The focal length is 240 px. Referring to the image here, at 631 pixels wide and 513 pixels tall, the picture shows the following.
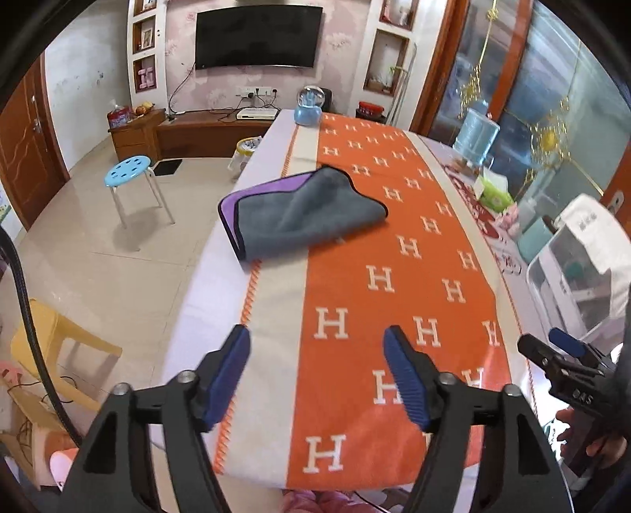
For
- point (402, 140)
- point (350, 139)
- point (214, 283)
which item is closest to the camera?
point (214, 283)

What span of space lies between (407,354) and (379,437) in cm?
22.8

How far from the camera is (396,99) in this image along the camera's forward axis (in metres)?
1.677

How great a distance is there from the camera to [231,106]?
189.8 centimetres

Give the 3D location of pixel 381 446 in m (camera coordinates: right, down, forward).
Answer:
(0.082, 0.215, 0.226)

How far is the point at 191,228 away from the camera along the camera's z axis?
1.406 meters

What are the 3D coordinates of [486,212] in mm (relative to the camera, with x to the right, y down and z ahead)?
(551, -176, 616)

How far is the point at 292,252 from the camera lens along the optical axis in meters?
0.391

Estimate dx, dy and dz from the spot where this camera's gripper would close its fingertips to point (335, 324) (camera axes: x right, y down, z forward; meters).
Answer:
(0.030, 0.043, 0.193)

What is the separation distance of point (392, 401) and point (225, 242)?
13.68 inches

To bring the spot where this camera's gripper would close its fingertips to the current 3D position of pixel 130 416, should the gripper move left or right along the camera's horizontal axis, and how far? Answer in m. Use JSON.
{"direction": "left", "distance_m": 0.060}

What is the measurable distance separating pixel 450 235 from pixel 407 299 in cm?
23.9

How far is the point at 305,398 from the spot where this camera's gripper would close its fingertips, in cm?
17.4

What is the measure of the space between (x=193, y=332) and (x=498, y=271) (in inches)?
24.22

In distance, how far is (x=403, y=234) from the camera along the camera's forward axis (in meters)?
0.462

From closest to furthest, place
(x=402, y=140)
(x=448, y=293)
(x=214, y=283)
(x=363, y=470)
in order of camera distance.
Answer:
1. (x=363, y=470)
2. (x=214, y=283)
3. (x=448, y=293)
4. (x=402, y=140)

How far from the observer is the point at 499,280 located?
0.429m

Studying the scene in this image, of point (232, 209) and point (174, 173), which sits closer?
point (232, 209)

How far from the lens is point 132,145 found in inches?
63.26

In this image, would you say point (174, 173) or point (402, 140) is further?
point (174, 173)

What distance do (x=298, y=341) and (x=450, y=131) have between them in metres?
1.813

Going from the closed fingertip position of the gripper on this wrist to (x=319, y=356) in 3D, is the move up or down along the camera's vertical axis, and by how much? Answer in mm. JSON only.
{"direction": "down", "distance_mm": 78}

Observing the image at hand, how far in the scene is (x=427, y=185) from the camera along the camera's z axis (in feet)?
2.036

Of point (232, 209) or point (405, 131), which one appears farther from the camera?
point (405, 131)

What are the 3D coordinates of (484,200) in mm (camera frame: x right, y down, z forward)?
(559, -218, 628)

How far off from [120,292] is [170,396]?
4.733 ft

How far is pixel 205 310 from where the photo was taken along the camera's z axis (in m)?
0.307
